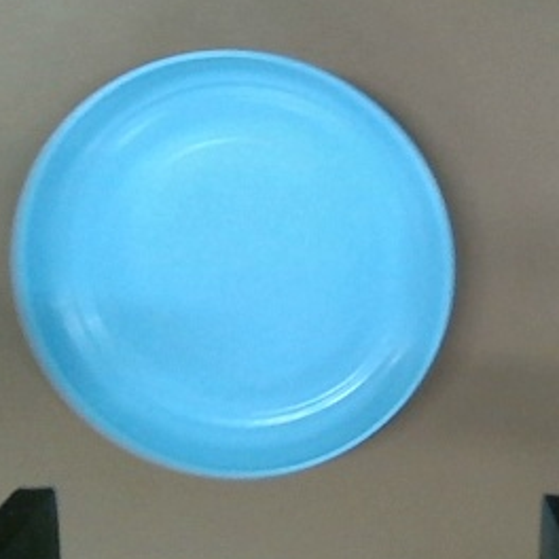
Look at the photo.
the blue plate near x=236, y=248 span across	20.1 cm.
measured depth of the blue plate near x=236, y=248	38.6 cm.
